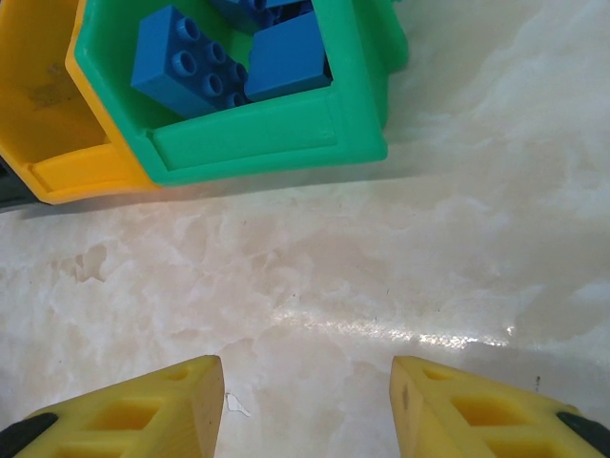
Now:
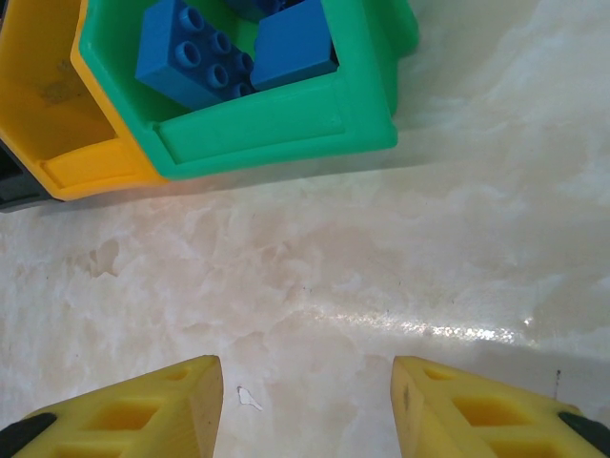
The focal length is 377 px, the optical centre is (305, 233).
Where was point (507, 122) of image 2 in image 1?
[491, 138]
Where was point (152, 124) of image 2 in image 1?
[145, 131]
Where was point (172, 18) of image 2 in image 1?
[170, 28]
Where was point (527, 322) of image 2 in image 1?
[509, 329]
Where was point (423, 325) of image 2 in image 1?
[410, 333]
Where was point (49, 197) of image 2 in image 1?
[35, 201]
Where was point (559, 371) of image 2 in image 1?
[538, 377]
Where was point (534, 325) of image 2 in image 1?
[515, 333]
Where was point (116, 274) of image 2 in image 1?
[103, 279]
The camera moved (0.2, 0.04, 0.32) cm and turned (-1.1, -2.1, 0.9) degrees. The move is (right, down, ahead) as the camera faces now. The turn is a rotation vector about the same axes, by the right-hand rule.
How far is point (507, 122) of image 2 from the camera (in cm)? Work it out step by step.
Same point in image 1: (491, 138)
Lens distortion: small
Corrected for the turn = (491, 138) rotated by (1.1, 2.1, -0.9) degrees = (508, 125)
Parallax in y = 125 - 122 = 3 px, too small to triangulate
Depth by eye ≈ 13.3 cm
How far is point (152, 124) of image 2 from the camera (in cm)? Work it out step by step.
Same point in image 1: (145, 131)
Lens distortion: small
Corrected for the turn = (145, 131) rotated by (1.1, 2.1, -0.9) degrees = (159, 127)
Parallax in x = 159 - 152 = 7 px, too small to triangulate
Depth by eye ≈ 16.9 cm
